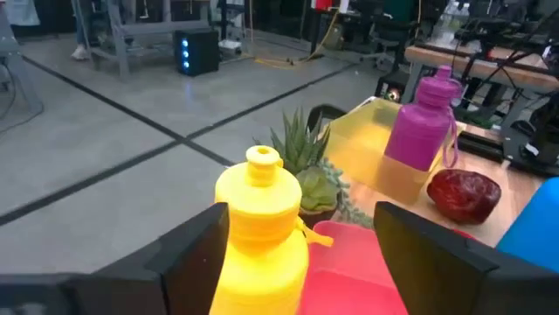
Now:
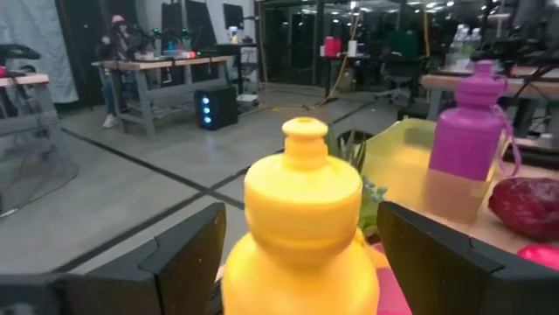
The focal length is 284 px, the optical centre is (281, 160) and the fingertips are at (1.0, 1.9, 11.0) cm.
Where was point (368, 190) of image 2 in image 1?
[325, 172]
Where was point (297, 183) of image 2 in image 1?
[253, 196]
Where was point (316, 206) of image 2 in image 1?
[266, 216]
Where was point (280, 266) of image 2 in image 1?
[238, 250]
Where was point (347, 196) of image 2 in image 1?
[288, 210]
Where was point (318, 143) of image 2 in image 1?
[271, 169]
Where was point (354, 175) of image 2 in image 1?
[298, 192]
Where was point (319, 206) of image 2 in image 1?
[267, 216]
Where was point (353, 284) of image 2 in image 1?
[289, 263]
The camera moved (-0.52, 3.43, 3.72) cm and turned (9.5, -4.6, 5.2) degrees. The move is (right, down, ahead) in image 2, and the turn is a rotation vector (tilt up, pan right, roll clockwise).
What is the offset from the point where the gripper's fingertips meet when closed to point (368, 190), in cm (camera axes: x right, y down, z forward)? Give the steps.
In image 1: (325, 172)
Lens distortion: small
With the camera's turn undone = (325, 172) rotated by (-9.5, 4.6, -5.2) degrees = (353, 215)
Disparity in y = 215 − 190 = 25 px
Pixels from centre = 215 − 160 = 55 px
Depth = (focal length × move down − pixels from centre × move ahead) / disparity = (284 × 3.43 − 55 × 3.72) / 25 = (974.12 − 204.6) / 25 = 769.52 / 25 = 30.8 cm
Right of the camera = (x − centre x) × depth / focal length = (368 − 281) × 30.8 / 284 = 9.4 cm
Down from the camera = (y − centre y) × depth / focal length = (190 − 160) × 30.8 / 284 = 3.3 cm
From the fingertips = (right, down, depth) − fingertips = (9.4, 3.3, 30.8) − (1.0, 1.9, 11.0) = (8.4, 1.4, 19.8) cm
Would closing now pinch that exact spot? no
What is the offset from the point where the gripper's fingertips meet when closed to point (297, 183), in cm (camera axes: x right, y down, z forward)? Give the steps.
In image 1: (253, 196)
Lens distortion: small
With the camera's turn undone = (253, 196) rotated by (-9.5, 4.6, -5.2) degrees = (281, 246)
Disparity in y = 246 − 183 = 63 px
Pixels from centre = 246 − 160 = 86 px
Depth = (focal length × move down − pixels from centre × move ahead) / disparity = (284 × 3.43 − 86 × 3.72) / 63 = (974.12 − 319.92) / 63 = 654.2 / 63 = 10.4 cm
Right of the camera = (x − centre x) × depth / focal length = (297 − 281) × 10.4 / 284 = 0.6 cm
Down from the camera = (y − centre y) × depth / focal length = (183 − 160) × 10.4 / 284 = 0.8 cm
From the fingertips = (right, down, depth) − fingertips = (0.6, 0.8, 10.4) − (1.0, 1.9, 11.0) = (-0.4, -1.1, -0.6) cm
Would closing now pinch that exact spot? maybe
